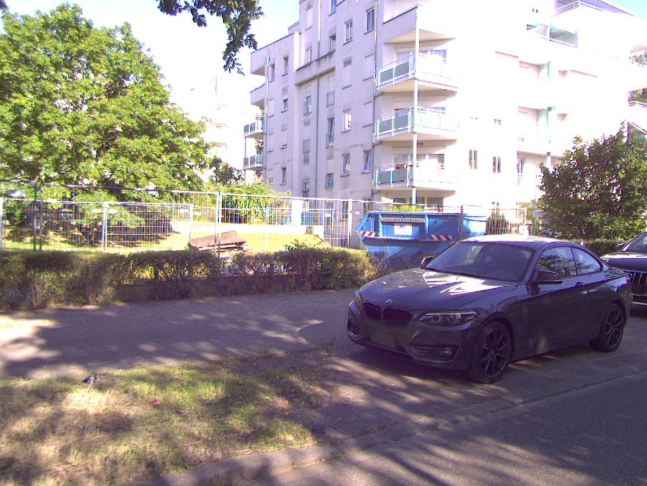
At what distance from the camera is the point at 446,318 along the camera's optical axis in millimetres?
5614

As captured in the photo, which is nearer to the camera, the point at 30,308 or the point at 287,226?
the point at 30,308

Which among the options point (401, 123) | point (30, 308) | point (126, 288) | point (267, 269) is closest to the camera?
point (30, 308)

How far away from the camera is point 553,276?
6.43 m

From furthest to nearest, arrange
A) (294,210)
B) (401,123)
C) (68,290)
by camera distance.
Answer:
(294,210) → (401,123) → (68,290)

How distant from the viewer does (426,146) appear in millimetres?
32221

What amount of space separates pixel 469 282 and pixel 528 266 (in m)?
0.87

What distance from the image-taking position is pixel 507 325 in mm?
5965

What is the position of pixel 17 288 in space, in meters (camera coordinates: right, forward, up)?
(-4.88, 8.61, -0.70)

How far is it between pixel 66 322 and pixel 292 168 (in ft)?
116

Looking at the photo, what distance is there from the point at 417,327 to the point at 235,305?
171 inches

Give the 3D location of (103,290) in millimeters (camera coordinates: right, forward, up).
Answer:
(-3811, 9450, -790)

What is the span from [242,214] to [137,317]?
1177 inches

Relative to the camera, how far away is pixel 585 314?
714cm

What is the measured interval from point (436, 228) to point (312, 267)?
5.95 meters

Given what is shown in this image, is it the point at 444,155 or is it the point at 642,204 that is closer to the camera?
the point at 642,204

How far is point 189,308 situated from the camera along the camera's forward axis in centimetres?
892

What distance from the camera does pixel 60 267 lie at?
908cm

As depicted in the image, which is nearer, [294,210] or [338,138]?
[338,138]

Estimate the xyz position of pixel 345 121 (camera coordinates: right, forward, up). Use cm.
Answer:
(140, 3595, 753)

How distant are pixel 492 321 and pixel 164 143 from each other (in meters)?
23.4

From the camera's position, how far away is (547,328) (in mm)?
6531

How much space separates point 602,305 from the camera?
24.8ft
